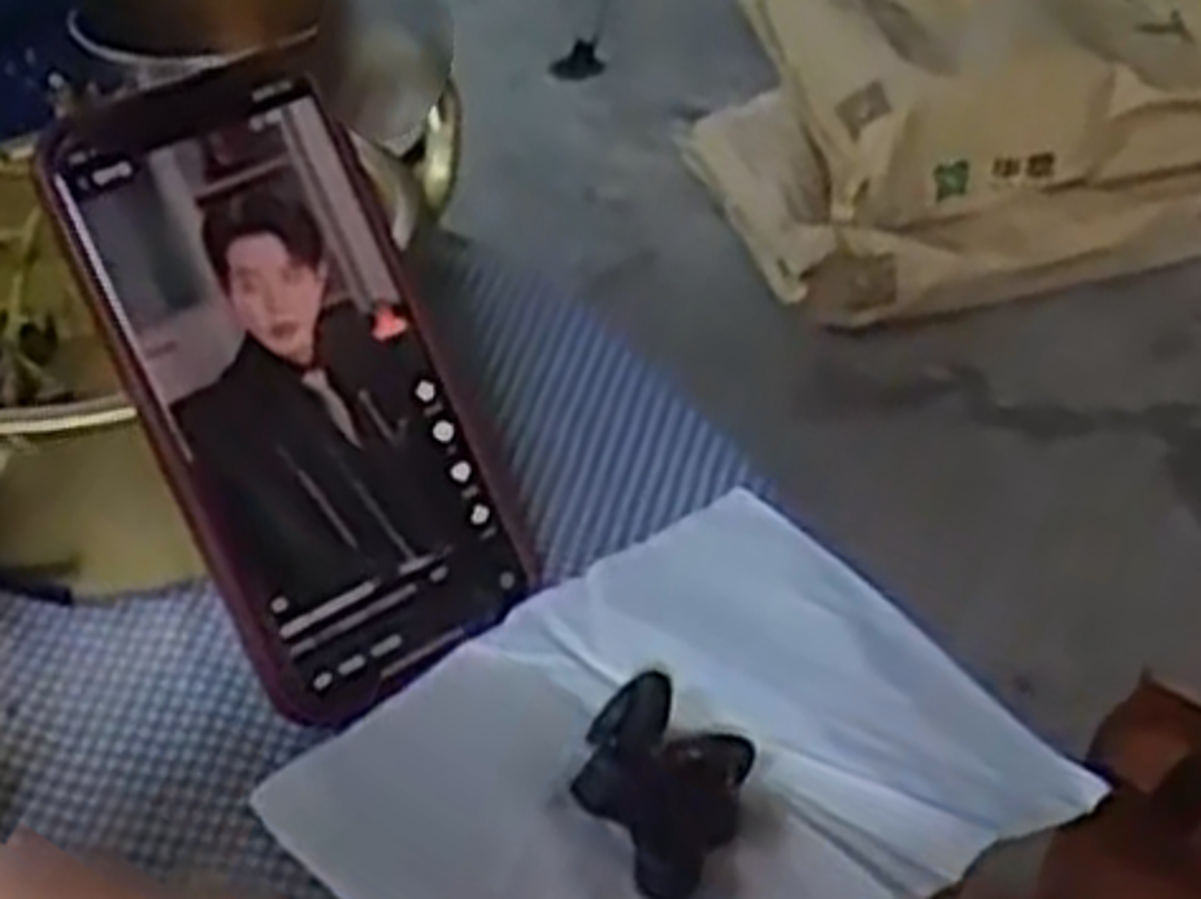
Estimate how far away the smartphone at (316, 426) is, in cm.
47.2
